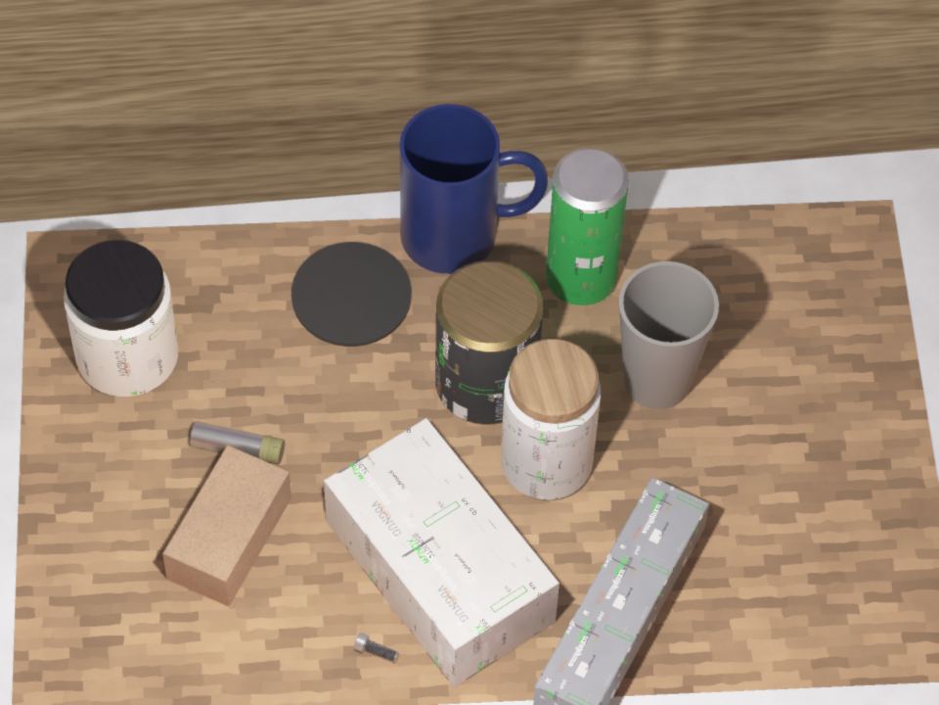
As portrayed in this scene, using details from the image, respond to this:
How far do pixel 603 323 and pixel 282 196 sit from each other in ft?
2.87

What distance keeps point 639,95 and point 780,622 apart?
1107mm

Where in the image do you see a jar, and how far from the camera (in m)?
(550,419), 1.845 m

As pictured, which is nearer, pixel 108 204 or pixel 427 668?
pixel 427 668

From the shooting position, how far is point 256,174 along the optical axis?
2.85m

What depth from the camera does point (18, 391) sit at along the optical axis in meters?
1.98

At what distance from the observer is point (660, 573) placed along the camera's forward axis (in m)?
1.87

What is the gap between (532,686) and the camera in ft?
6.14

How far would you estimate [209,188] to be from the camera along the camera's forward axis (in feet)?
9.30

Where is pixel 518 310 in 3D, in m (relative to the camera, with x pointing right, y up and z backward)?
(0.034, 0.029, -1.895)

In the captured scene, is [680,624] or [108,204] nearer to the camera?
[680,624]

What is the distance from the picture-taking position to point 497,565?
1847 millimetres

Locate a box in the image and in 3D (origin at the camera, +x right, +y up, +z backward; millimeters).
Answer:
(227, 525), at (-166, -118, -1884)

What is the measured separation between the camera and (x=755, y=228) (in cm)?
206.6

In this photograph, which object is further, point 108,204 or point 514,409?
point 108,204

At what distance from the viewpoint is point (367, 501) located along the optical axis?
6.136 ft

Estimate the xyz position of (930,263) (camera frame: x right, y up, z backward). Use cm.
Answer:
(34.4, 6.6, -205.3)

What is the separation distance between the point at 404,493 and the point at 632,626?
0.18m

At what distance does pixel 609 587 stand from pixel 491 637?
90 millimetres
